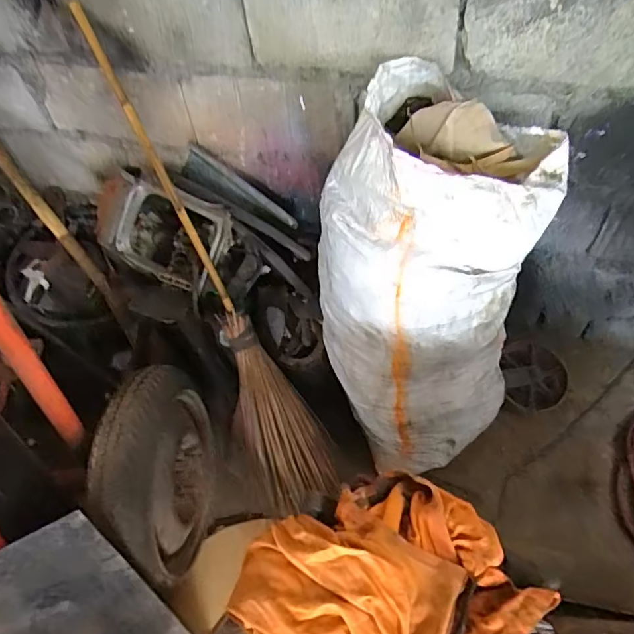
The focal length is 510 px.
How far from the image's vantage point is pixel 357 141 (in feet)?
2.799

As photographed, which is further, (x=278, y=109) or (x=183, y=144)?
(x=183, y=144)

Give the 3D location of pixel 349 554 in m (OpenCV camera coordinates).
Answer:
(0.034, 0.245, 0.525)

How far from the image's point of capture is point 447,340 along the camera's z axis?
97.1 centimetres

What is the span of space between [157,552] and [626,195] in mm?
1253

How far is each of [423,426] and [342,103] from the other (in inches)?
30.35

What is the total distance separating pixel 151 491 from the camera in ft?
3.293

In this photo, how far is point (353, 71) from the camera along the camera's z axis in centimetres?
105.6

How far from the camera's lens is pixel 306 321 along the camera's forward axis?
125.4 cm

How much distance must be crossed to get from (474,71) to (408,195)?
41.7cm

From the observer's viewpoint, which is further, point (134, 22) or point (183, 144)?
point (183, 144)

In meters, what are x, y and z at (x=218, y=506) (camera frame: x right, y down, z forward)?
(-0.254, 0.489, 1.313)

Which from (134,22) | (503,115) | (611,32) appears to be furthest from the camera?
(134,22)

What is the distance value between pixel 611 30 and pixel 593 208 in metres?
0.423

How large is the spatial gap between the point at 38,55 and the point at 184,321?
840mm

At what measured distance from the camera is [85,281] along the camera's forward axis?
1480 millimetres

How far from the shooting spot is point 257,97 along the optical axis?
1.174 metres

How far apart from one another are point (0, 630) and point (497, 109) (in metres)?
1.267

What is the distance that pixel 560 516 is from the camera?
132.9 centimetres

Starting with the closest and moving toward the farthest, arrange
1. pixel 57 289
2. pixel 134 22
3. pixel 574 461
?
1. pixel 134 22
2. pixel 574 461
3. pixel 57 289

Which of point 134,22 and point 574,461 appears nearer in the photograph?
point 134,22

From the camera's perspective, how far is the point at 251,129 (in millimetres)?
1256

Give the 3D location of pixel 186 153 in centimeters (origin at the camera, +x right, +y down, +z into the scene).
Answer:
(-35.7, -44.6, 138.4)
